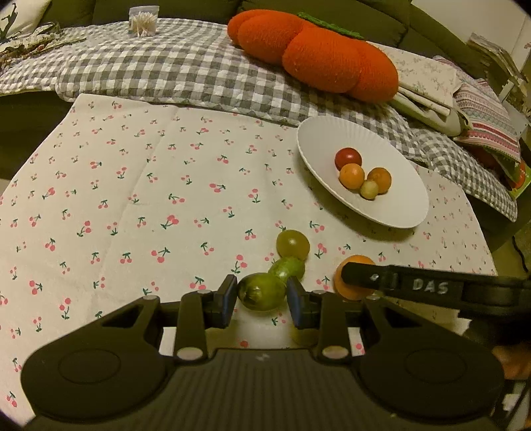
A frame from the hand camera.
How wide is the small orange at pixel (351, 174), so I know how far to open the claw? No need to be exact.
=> 3 cm
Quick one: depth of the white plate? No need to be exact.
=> 34 cm
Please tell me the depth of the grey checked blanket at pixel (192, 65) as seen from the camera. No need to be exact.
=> 32 cm
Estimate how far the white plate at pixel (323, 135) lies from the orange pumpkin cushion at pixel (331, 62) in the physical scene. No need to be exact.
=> 12 cm
